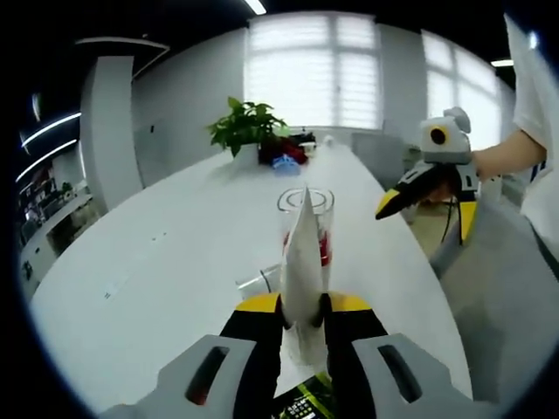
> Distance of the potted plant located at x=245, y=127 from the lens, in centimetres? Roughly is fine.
73 centimetres
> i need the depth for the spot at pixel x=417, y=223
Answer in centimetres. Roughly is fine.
162 centimetres
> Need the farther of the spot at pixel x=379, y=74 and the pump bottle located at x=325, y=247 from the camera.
the spot at pixel x=379, y=74
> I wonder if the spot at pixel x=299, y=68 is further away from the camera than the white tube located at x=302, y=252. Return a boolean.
true
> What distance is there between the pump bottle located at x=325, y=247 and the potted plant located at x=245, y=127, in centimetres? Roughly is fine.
76 centimetres
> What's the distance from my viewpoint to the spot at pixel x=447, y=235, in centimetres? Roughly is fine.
26 centimetres
